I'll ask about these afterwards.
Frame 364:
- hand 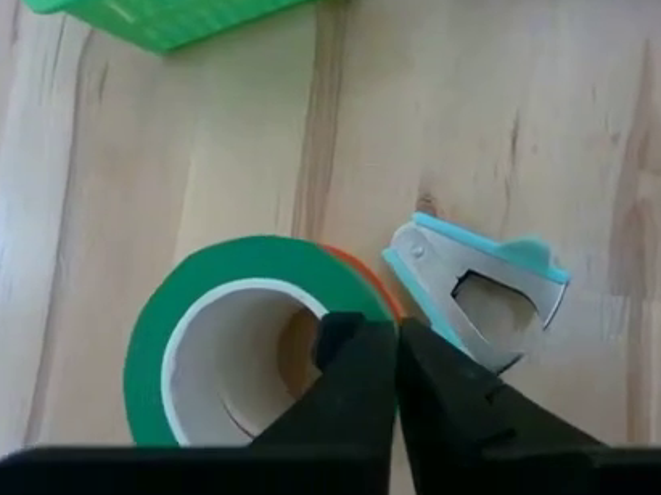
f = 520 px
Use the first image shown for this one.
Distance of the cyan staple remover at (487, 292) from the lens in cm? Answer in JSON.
{"result_cm": 17.1}

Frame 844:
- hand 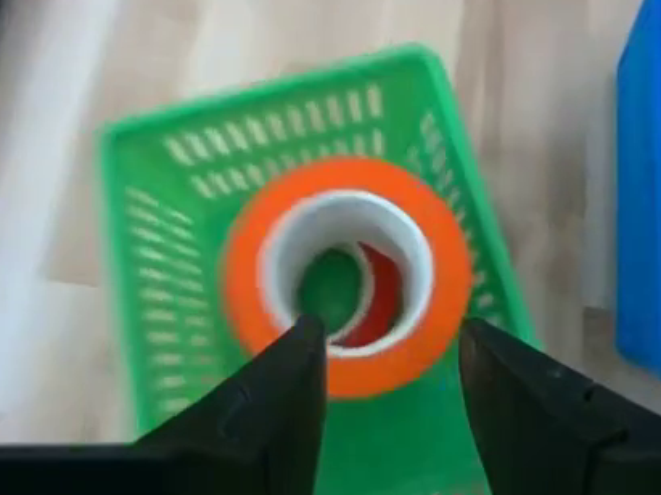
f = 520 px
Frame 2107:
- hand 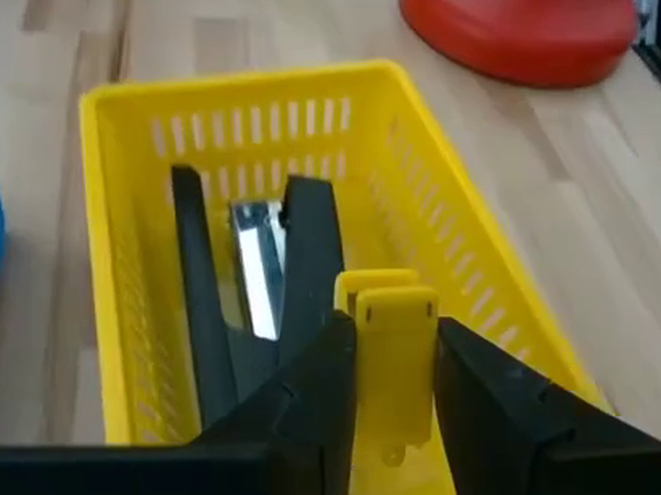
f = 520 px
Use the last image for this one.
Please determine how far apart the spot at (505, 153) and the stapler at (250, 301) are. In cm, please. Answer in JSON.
{"result_cm": 15.9}

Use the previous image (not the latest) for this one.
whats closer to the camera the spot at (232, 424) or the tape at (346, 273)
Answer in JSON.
{"result": "spot at (232, 424)"}

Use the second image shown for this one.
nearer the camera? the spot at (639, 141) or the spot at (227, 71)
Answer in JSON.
{"result": "spot at (639, 141)"}

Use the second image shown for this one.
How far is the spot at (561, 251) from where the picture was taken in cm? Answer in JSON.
{"result_cm": 20.0}

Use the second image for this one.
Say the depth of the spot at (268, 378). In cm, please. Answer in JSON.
{"result_cm": 7.8}

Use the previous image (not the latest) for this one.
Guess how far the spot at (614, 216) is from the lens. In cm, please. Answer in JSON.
{"result_cm": 20.2}

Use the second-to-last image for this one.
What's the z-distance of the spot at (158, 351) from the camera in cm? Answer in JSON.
{"result_cm": 16.9}

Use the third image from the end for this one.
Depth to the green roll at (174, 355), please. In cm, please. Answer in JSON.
{"result_cm": 11.9}

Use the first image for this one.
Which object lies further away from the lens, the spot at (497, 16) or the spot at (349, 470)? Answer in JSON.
{"result": "spot at (497, 16)"}

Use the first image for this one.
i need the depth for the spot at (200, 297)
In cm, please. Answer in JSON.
{"result_cm": 12.1}

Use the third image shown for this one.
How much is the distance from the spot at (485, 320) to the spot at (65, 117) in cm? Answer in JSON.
{"result_cm": 20.3}

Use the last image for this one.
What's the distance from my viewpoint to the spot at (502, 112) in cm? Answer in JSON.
{"result_cm": 27.5}

